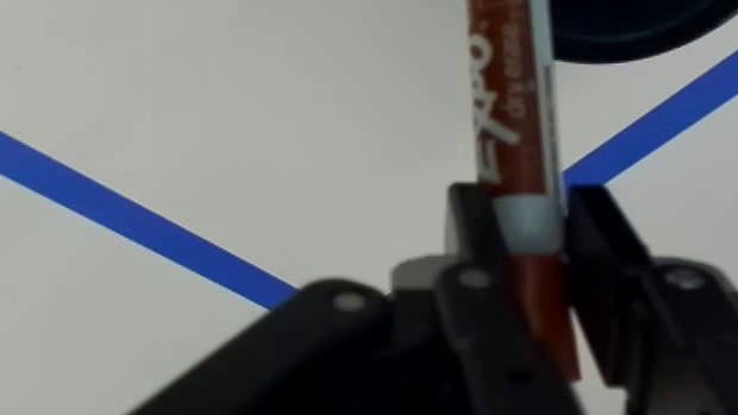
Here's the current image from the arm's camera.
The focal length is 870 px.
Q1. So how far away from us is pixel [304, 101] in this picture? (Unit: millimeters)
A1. The camera is 383 millimeters from pixel [304, 101].

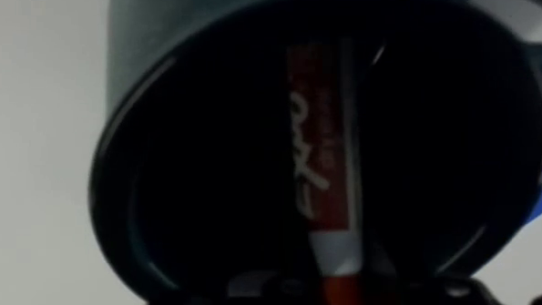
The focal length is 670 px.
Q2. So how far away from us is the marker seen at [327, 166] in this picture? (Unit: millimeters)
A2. The camera is 158 millimeters from the marker seen at [327, 166].

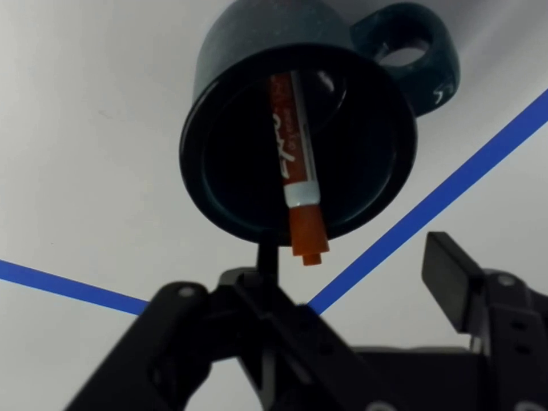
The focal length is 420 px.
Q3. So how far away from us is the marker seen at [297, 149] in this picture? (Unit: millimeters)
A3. The camera is 199 millimeters from the marker seen at [297, 149].

